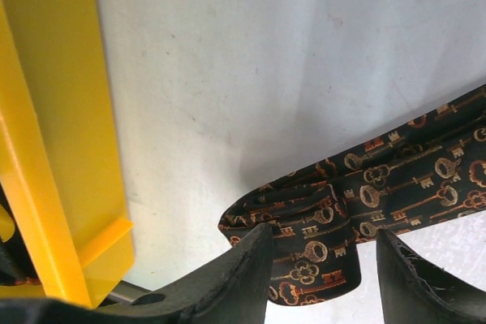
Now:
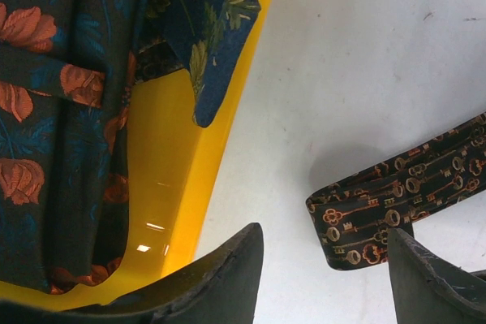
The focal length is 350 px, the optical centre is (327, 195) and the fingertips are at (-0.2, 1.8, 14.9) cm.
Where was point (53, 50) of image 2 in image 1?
out of view
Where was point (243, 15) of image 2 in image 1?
out of view
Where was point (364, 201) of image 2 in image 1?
[276, 228]
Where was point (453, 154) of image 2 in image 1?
[436, 154]
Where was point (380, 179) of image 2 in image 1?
[324, 183]
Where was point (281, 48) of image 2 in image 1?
[155, 6]
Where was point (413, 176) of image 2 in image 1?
[370, 184]
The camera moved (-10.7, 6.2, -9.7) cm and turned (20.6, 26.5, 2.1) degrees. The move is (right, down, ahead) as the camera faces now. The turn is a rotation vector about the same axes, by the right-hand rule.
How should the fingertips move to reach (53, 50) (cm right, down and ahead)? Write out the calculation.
In image 1: out of view, so can't triangulate
Depth by eye ≈ 13.2 cm
Right of the camera ≈ -10.5 cm
Down from the camera ≈ -5.5 cm
Offset = (right, down, depth) − fingertips = (-10.5, -5.5, 13.2) − (-0.2, 1.8, 14.9) = (-10.3, -7.3, -1.7) cm
Would the fingertips close on that exact spot? no
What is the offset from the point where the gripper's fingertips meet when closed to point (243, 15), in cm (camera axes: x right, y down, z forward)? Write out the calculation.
In image 1: out of view, so can't triangulate
Depth by eye ≈ 13.1 cm
Right of the camera = (x − centre x) × depth ÷ focal length = (243 − 327) × 13.1 ÷ 350 = -3.1 cm
Down from the camera = (y − centre y) × depth ÷ focal length = (15 − 195) × 13.1 ÷ 350 = -6.7 cm
Offset = (right, down, depth) − fingertips = (-3.1, -6.7, 13.1) − (-0.2, 1.8, 14.9) = (-2.9, -8.5, -1.8) cm
Would the fingertips close on that exact spot? no
